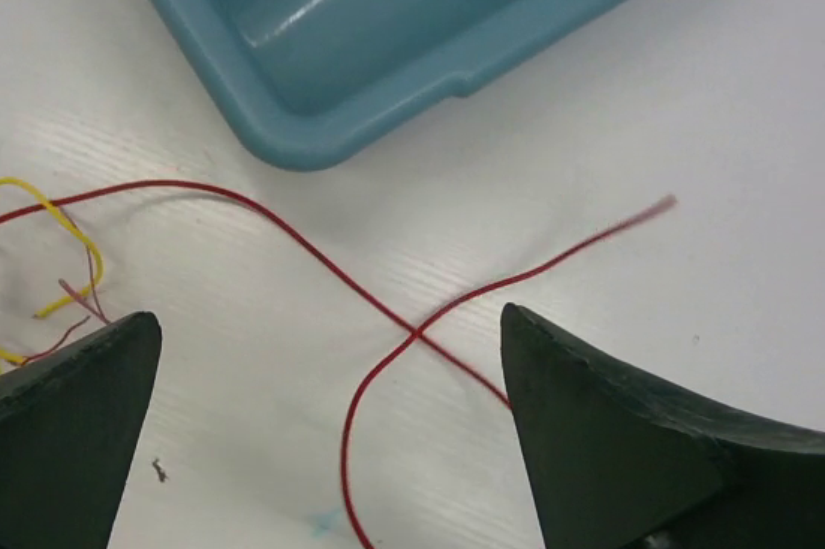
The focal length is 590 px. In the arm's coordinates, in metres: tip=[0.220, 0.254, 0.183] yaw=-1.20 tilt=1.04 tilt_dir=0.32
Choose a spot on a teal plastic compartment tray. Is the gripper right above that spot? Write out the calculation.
Teal plastic compartment tray: pixel (331, 9)
Where the gripper would land: (314, 335)
Gap right in the picture ≈ 0.008 m
Gap up in the picture ≈ 0.171 m
Picture right, in the arm's axes = (cos(yaw), sin(yaw)) = (cos(-1.20), sin(-1.20)) = (0.362, -0.932)
Picture up, in the arm's axes = (-sin(yaw), cos(yaw)) = (0.932, 0.362)
Move = gap right × picture right + gap up × picture up = 0.008 × (0.362, -0.932) + 0.171 × (0.932, 0.362) = (0.162, 0.054) m
Target = tip + move = (0.220, 0.254) + (0.162, 0.054) = (0.382, 0.308) m
Distance to move = √(0.162² + 0.054²) = 0.171 m
Lined up (within 0.02 m)? 0.171 ≥ 0.02, so no
